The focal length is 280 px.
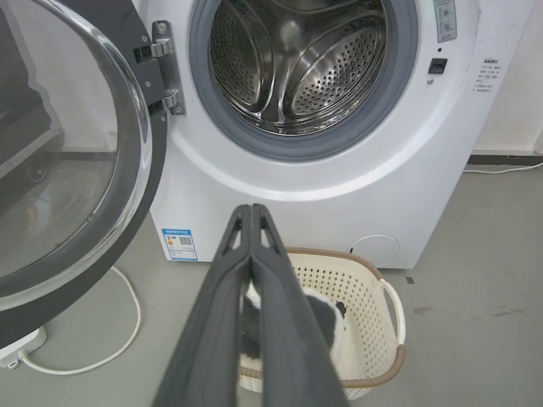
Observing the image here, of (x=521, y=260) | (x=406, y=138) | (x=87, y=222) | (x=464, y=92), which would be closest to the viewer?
(x=87, y=222)

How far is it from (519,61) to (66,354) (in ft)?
4.804

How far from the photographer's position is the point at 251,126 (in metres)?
0.500

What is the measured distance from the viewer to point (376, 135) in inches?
18.91

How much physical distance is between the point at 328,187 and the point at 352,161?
68mm

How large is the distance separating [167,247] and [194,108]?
1.158ft

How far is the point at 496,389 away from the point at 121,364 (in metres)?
0.704

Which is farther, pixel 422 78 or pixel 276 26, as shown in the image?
pixel 276 26

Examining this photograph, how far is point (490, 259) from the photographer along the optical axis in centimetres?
73.5

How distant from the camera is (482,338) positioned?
1.893ft

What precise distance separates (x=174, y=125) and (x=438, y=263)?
71.6 cm

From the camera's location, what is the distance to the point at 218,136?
0.492 meters

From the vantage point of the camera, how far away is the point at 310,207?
1.833ft

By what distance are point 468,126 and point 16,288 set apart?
0.622 metres

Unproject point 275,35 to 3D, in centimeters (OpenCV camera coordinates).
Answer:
(1.1, -42.3, 68.1)

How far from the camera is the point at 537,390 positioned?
0.497m

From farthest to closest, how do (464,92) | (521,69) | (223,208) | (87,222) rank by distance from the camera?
1. (521,69)
2. (223,208)
3. (464,92)
4. (87,222)

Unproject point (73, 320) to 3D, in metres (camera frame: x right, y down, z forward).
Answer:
(-0.443, 0.264, 0.593)

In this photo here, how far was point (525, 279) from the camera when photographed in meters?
0.684

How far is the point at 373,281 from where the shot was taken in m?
0.520

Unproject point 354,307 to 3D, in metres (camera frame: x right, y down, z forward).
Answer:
(0.168, 0.210, 0.570)

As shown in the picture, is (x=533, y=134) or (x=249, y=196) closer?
(x=249, y=196)

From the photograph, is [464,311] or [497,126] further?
[497,126]
